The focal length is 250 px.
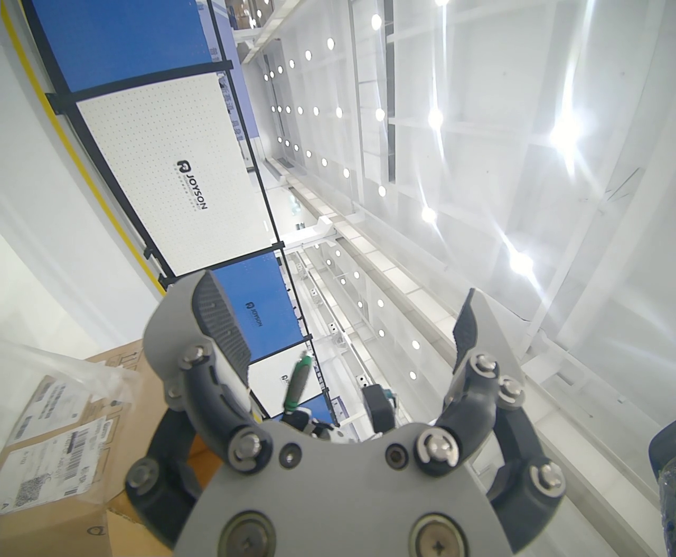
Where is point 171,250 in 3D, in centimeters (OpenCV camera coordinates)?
(-156.0, -25.4, 221.2)

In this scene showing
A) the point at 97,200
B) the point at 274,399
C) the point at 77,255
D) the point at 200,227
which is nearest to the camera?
the point at 77,255

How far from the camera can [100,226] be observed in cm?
163.3

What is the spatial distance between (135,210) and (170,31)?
1271 millimetres

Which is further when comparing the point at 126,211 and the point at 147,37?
the point at 126,211

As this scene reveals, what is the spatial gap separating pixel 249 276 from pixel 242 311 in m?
0.47

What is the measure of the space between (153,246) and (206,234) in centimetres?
44.2

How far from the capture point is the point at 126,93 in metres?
1.56

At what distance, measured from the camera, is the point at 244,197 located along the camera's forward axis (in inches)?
88.05

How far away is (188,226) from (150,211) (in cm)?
29.2

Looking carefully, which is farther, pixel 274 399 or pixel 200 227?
pixel 274 399

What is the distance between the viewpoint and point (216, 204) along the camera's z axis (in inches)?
85.33

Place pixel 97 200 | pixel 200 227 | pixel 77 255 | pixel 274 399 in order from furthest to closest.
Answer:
1. pixel 274 399
2. pixel 200 227
3. pixel 97 200
4. pixel 77 255

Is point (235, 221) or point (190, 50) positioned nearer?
point (190, 50)

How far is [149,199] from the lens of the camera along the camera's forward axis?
193.9 centimetres

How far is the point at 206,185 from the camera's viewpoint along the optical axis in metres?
2.06

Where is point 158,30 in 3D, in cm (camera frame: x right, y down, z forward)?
(-120.4, -159.4, 145.5)

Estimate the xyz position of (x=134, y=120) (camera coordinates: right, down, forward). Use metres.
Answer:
(-1.472, -1.105, 1.656)

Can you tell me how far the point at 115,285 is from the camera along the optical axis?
1617 mm

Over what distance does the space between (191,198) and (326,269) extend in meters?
12.62

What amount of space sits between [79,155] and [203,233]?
0.96 m

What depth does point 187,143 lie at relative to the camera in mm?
1860

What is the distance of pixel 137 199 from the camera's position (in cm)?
190.7
